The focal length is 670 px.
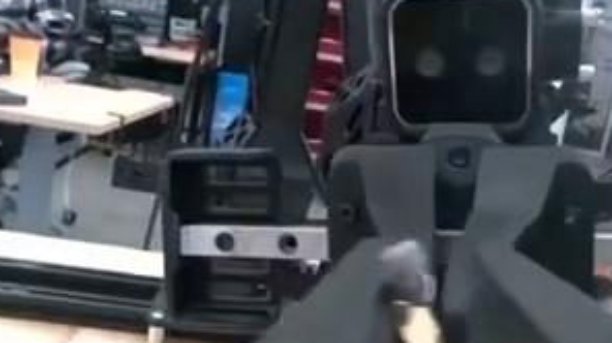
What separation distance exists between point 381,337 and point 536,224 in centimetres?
8.5

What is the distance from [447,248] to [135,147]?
1.936 metres

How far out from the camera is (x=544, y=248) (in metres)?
0.164

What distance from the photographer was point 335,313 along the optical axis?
7.8 cm

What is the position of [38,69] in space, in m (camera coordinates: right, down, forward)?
(-0.816, -0.316, 2.135)

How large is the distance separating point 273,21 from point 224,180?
296 mm

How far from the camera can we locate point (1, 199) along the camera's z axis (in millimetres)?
2166

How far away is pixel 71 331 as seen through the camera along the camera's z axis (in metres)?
0.541

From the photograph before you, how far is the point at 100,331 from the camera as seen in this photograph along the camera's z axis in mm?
546

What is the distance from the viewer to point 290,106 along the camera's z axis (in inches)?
19.87

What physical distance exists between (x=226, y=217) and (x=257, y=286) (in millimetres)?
23

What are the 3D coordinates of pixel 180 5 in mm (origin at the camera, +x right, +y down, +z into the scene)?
(-763, -1032, 4215)

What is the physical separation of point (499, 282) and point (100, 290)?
548 millimetres

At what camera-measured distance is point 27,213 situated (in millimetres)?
2158

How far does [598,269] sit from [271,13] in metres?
0.351

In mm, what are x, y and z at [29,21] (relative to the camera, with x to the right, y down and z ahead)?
(-925, -508, 2344)

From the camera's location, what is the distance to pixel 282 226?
0.645ft

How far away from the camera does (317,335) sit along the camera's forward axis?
0.073m
